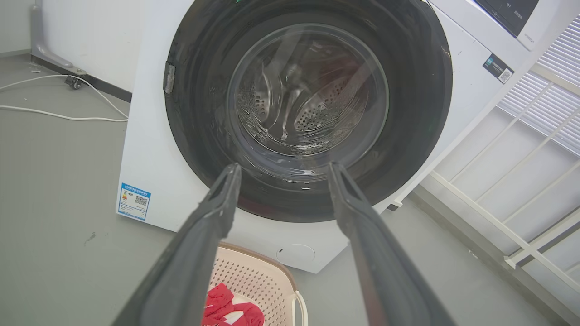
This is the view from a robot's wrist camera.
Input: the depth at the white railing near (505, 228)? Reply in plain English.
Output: The depth of the white railing near (505, 228) is 145 centimetres.
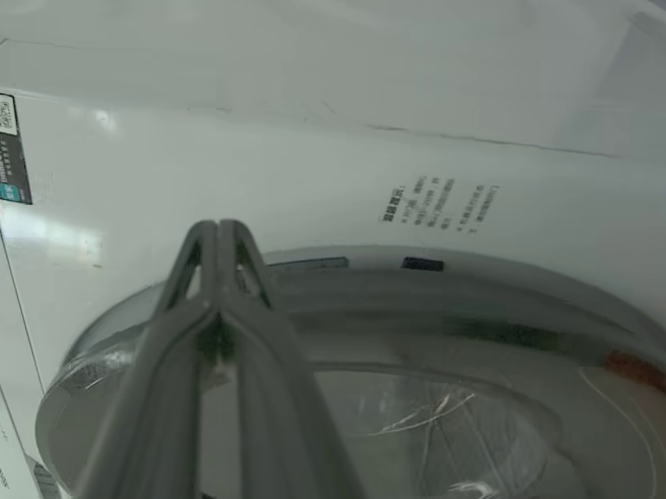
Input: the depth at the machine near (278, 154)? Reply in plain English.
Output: The depth of the machine near (278, 154) is 24 centimetres.
